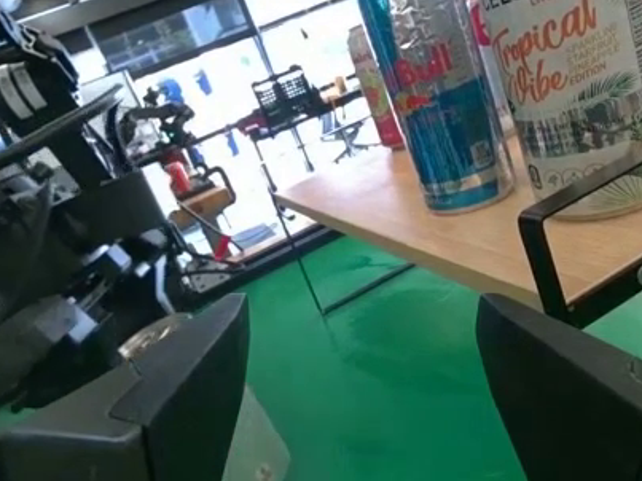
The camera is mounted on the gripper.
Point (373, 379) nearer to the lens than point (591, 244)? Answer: No
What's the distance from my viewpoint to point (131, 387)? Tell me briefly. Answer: 67 millimeters or so.
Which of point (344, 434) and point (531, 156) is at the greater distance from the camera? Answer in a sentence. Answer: I'd go with point (344, 434).
